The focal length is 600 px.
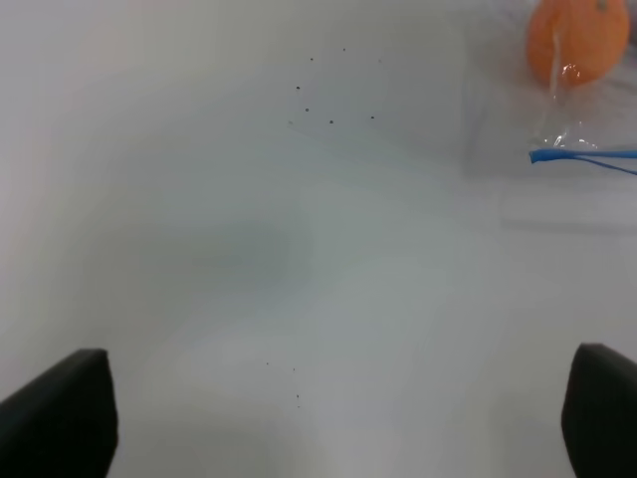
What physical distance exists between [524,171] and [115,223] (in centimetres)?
26.9

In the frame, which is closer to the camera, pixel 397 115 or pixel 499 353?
pixel 499 353

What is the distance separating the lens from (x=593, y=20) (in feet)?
1.319

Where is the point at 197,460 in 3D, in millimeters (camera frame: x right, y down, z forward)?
(-58, 108, 293)

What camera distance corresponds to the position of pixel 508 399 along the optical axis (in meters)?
0.305

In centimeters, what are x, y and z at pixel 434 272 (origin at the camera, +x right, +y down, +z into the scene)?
(6.9, 2.2, 35.5)

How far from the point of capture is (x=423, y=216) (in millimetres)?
382

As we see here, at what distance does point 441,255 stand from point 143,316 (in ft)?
0.581

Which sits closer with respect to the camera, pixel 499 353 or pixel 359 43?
pixel 499 353

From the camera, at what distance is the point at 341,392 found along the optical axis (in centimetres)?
31.1

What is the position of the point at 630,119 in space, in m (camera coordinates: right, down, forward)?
(0.220, -0.082, 0.429)

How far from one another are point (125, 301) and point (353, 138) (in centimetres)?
19.0

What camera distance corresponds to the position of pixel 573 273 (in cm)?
35.0

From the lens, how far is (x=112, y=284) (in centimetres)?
36.2

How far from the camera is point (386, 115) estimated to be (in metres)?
0.445

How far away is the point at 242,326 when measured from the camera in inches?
13.33

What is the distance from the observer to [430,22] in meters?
0.517

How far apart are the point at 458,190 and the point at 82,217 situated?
0.246 meters

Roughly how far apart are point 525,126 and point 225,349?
0.260 m

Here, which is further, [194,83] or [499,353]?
[194,83]

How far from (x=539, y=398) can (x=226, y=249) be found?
19.5 cm
